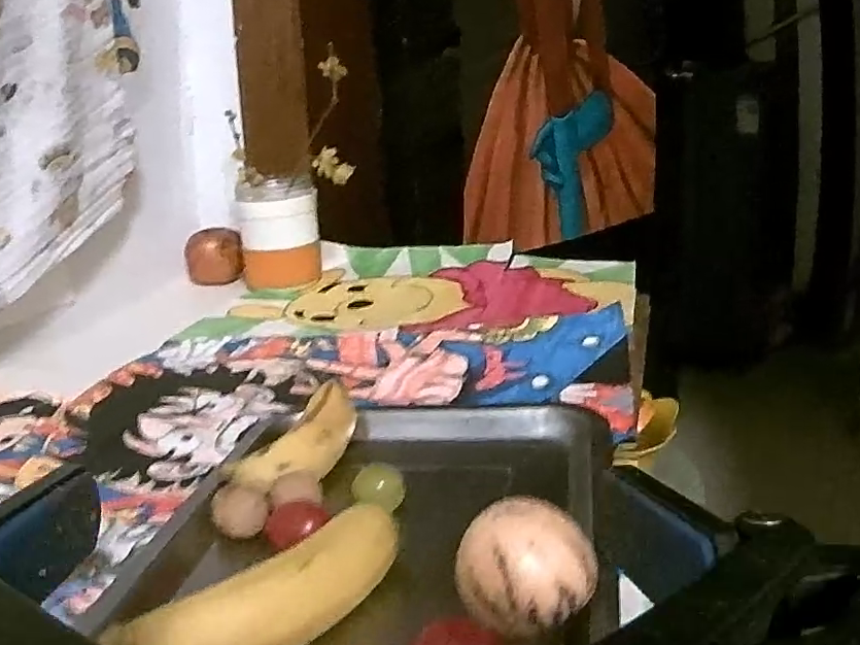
### If the gripper were directly over the jar but should be over the round brown fruit located at 524,569, which way should it shift to correct the error, right or left?
Right.

### Which way should the wrist shift in the image, right or left, to go from hovering above the jar to hovering above the round brown fruit located at 524,569?
Right.

